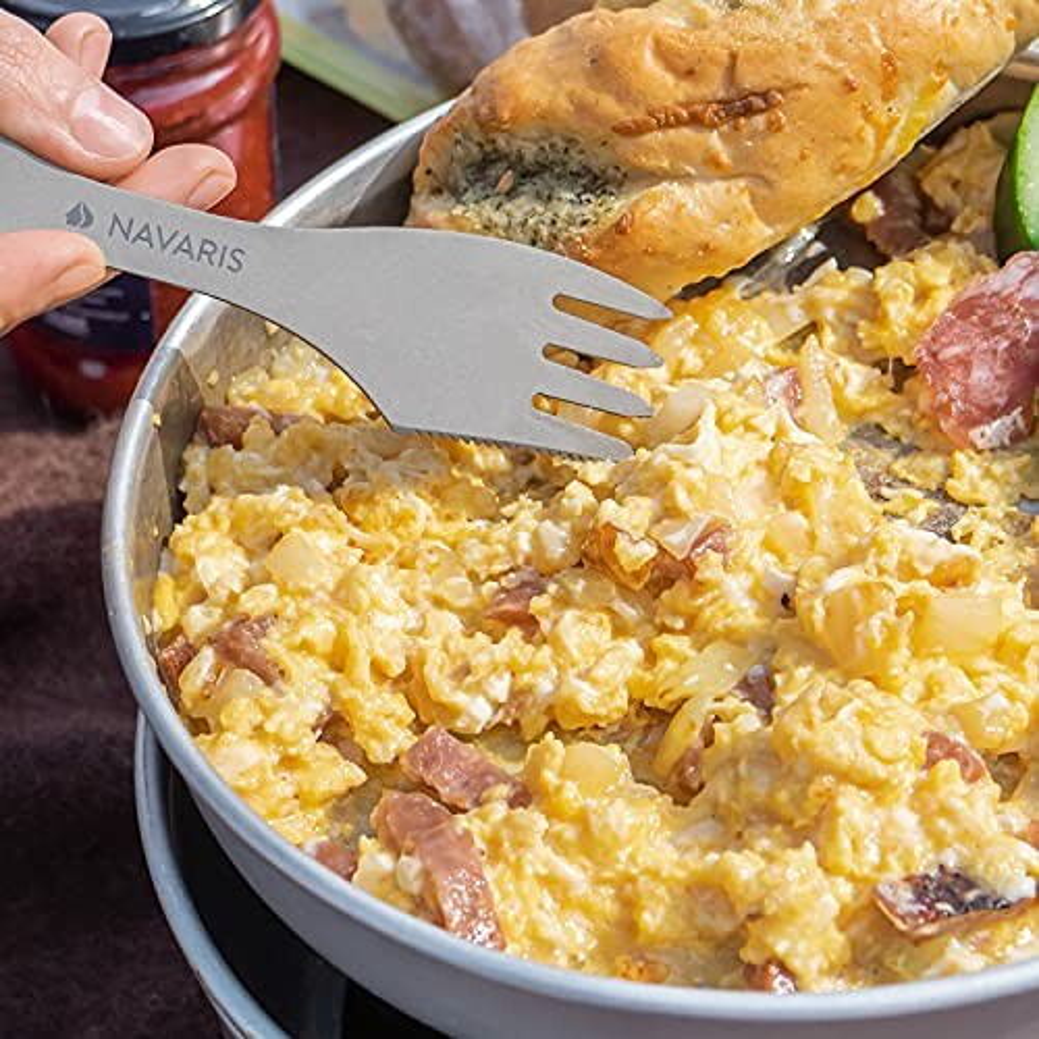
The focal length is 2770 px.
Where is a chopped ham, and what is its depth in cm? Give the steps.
Position in the image: (441, 865)
Endpoints: (391, 790), (499, 948)
Size in pixels = sqrt((499 - 391)**2 + (948 - 790)**2) = 191 px
Physical size ~ 3.4 cm
Distance = focal length * physical size / size in pixels = 2770 * 3.4 / 191 = 49.3 cm
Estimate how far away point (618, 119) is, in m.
0.574
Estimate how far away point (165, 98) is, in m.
0.704
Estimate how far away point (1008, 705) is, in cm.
50.9
